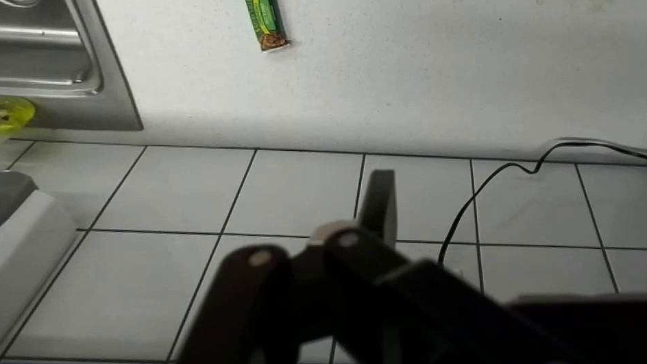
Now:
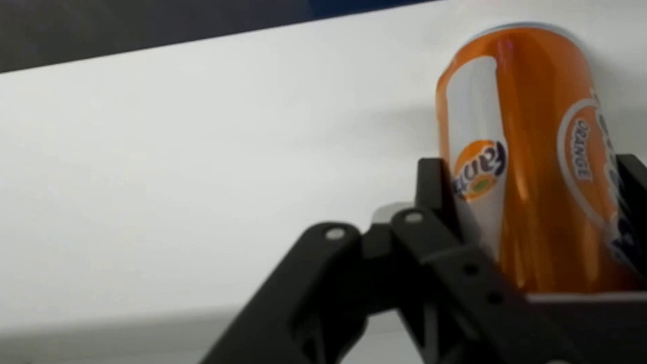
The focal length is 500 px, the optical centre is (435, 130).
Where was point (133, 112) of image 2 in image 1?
out of view
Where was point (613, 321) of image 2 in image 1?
on the gripper
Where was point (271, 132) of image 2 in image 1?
out of view
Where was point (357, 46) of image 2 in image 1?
out of view
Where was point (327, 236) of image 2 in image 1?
on the gripper
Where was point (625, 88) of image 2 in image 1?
out of view
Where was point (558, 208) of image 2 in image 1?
out of view
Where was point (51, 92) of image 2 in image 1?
out of view
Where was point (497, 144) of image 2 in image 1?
out of view
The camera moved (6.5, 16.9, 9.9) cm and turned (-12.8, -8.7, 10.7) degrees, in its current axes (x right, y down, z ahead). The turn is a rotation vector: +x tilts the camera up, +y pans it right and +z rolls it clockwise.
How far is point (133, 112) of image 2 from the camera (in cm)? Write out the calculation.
In image 1: out of view, so can't triangulate
Depth by eye ≈ 19.9 cm
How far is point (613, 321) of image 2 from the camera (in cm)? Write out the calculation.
In image 1: it moves with the camera, so can't triangulate
Depth by eye ≈ 8.9 cm
